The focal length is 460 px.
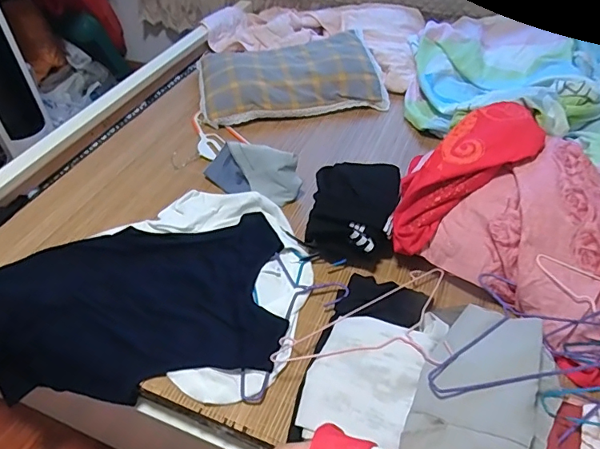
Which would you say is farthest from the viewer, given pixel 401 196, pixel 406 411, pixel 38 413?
pixel 38 413

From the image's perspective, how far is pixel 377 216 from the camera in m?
0.89

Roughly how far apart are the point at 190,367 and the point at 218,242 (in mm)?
274

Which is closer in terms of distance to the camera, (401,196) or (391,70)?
(401,196)

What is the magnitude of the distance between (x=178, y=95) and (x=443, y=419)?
3.706 feet

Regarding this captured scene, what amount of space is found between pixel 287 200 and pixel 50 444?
0.80 m

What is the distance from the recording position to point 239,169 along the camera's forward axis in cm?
105.7

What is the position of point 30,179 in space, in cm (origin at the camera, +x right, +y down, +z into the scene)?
(-61.5, -10.3, 104.3)

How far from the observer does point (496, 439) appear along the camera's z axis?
56.9 cm

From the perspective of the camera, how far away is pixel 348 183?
0.93m

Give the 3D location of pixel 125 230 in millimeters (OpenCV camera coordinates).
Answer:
(-366, 13, 958)

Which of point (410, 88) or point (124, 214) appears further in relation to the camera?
point (410, 88)

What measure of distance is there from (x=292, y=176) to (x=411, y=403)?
1.854 feet

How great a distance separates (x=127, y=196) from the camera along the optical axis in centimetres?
107.0

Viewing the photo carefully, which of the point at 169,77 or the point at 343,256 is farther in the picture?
the point at 169,77

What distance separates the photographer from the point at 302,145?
1216 mm

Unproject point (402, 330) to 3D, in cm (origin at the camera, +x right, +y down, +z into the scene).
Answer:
(16.3, 17.0, 73.3)

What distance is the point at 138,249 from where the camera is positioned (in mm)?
925

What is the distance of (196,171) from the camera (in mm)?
1128

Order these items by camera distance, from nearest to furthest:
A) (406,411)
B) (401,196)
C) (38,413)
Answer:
(406,411) → (401,196) → (38,413)

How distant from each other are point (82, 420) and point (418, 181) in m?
0.95

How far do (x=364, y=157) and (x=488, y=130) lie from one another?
0.35 m

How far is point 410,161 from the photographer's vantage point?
3.792 ft
